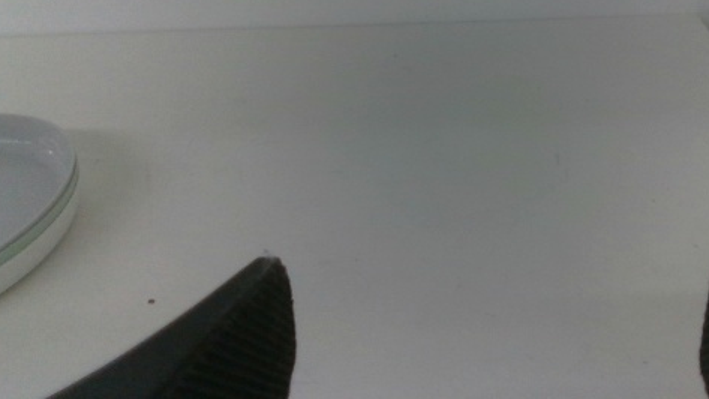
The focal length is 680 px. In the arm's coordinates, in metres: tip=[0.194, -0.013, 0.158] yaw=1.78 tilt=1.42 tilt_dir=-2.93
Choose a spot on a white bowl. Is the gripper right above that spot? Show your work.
White bowl: at (32, 179)
Going straight down, the gripper lands: below the picture
Offset right in the picture ≈ -0.281 m
Offset up in the picture ≈ 0.270 m
Picture right, in the arm's axes = (cos(yaw), sin(yaw)) = (cos(1.78), sin(1.78)) = (-0.208, 0.978)
Picture up, in the arm's axes = (-sin(yaw), cos(yaw)) = (-0.978, -0.208)
Move = offset right × picture right + offset up × picture up = -0.281 × (-0.208, 0.978) + 0.270 × (-0.978, -0.208) = (-0.206, -0.331) m
Goal = tip + move = (0.194, -0.013) + (-0.206, -0.331) = (-0.012, -0.344) m
Distance to move = √((-0.206)² + (-0.331)²) = 0.390 m
Lined up (within 0.02 m)? 0.390 ≥ 0.02, so no
